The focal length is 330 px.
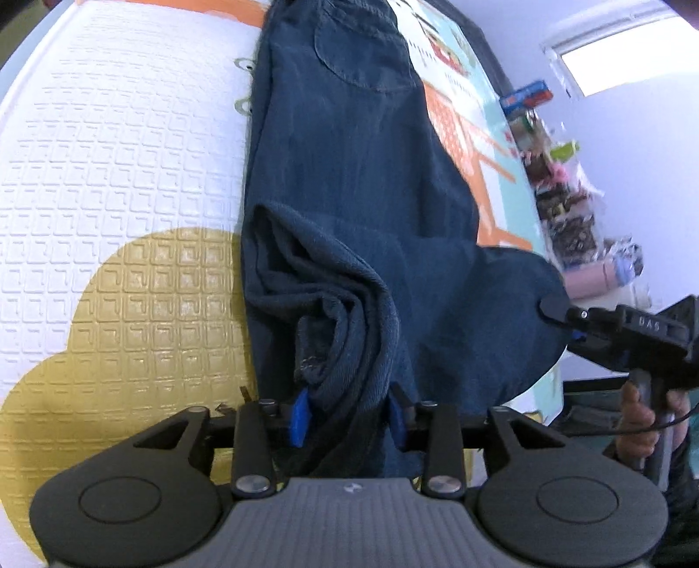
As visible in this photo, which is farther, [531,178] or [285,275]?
[531,178]

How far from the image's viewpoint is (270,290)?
16.5 centimetres

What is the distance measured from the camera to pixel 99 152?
138mm

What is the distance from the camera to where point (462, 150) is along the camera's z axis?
0.421 metres

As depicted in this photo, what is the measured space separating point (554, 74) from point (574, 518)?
203.8 cm

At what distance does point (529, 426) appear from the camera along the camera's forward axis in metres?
0.079

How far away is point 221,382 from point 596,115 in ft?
6.334

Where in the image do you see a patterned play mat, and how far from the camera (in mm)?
(122, 174), 148 mm

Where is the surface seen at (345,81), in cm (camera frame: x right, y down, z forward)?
(-0.2, -21.2, 25.1)

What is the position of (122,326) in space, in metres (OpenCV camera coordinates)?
(-0.118, 0.009, 0.141)

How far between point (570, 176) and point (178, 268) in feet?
2.997

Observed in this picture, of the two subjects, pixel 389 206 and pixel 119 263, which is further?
pixel 389 206

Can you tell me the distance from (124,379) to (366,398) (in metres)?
0.123

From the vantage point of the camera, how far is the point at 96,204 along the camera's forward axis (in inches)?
5.40

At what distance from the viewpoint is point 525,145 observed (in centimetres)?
67.9

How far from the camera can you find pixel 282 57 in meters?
0.213

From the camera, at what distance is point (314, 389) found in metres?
0.127

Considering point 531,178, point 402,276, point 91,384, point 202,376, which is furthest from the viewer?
point 531,178
